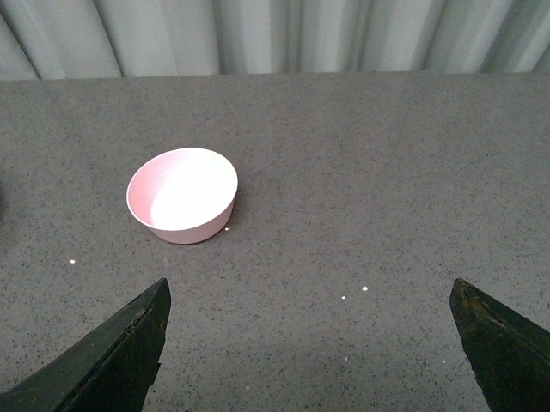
To bring the tool in line with the bowl at (182, 195), nudge it left.
The fingertips would draw even with the bowl at (182, 195) after a forward move of 11.9 inches.
